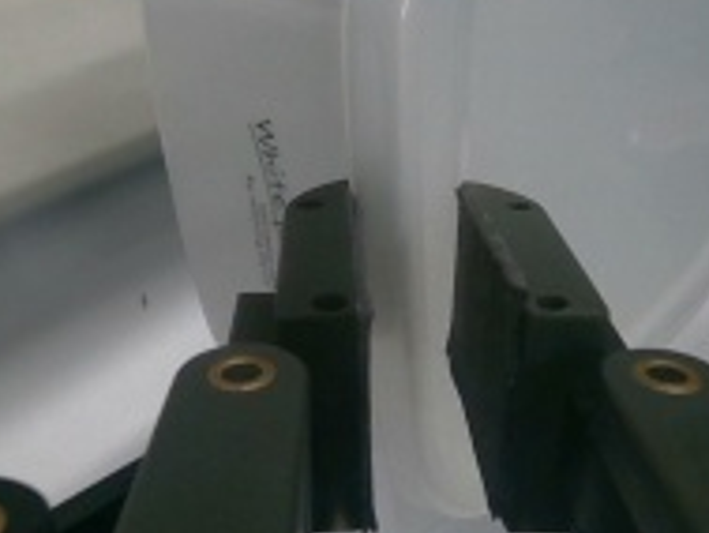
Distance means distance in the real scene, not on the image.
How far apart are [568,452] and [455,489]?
6.2 centimetres

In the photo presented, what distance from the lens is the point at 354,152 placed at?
0.12 m

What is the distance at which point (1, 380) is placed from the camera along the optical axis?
203 mm

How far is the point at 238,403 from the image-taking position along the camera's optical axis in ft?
0.23

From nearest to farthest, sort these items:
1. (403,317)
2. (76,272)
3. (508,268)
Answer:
(508,268) → (403,317) → (76,272)

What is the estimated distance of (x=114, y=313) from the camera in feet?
0.74

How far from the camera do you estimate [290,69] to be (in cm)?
13.3

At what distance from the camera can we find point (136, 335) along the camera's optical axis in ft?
0.73

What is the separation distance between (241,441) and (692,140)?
6.05 inches

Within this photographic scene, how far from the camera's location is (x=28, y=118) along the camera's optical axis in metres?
0.24

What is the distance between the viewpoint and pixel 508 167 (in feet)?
0.52

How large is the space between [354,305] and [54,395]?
5.73 inches

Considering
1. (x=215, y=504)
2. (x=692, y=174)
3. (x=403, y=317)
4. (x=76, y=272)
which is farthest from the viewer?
(x=76, y=272)

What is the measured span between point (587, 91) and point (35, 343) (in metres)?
0.15

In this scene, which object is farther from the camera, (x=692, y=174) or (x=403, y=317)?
(x=692, y=174)

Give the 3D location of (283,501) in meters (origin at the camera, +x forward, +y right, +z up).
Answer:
(0.060, -0.005, -0.017)

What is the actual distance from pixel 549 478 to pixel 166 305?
0.534ft

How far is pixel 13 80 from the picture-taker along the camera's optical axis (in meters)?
0.25

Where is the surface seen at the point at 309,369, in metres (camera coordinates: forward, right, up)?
(0.083, -0.005, -0.010)

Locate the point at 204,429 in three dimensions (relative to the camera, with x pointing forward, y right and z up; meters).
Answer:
(0.067, -0.012, -0.014)

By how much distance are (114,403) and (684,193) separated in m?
0.15

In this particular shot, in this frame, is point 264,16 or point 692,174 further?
point 692,174

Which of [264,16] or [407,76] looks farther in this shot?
[264,16]
